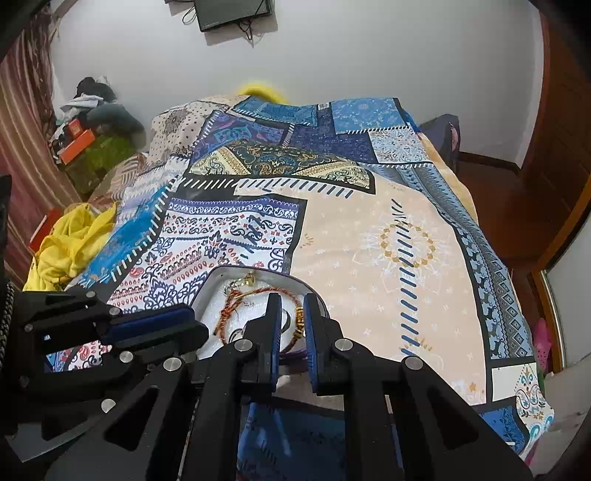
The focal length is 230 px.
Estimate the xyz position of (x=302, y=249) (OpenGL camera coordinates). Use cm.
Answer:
(1.3, -0.5, -20.8)

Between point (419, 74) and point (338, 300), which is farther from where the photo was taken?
point (419, 74)

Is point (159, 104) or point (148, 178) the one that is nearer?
point (148, 178)

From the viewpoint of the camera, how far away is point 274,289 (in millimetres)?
163

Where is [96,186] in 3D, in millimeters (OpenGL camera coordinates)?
(-1065, 323, -900)

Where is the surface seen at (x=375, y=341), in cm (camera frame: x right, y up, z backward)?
(6.0, -6.7, -13.9)

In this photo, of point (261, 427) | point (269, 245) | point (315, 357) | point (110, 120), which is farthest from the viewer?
point (110, 120)

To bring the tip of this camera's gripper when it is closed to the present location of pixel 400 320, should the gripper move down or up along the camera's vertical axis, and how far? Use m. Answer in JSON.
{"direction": "down", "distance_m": 0.019}

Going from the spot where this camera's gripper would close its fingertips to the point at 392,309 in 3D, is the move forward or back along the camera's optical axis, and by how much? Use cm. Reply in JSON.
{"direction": "forward", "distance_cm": 2.2}

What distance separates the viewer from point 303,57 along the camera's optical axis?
93.0 centimetres

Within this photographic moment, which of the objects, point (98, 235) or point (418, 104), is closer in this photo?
point (98, 235)

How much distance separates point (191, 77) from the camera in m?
1.034

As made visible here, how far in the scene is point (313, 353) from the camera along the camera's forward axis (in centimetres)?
7.5

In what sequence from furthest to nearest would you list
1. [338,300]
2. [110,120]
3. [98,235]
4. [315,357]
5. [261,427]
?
1. [110,120]
2. [98,235]
3. [338,300]
4. [261,427]
5. [315,357]

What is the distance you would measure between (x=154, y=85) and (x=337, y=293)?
167.4 cm

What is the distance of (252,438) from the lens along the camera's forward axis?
0.104 m

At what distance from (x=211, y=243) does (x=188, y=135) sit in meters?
0.385

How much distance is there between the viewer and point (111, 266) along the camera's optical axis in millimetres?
203

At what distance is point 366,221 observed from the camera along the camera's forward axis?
0.216 meters

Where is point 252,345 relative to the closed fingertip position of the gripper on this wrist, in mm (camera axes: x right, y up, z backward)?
(-14, 0, 52)

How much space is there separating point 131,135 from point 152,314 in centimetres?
185.6

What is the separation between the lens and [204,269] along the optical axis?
8.12 inches

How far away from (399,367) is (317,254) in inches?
5.54

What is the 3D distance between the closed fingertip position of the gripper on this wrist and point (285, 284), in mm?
31

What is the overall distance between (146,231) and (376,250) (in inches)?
10.25

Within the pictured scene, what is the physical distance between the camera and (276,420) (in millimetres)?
111

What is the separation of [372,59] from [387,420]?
55.56 inches
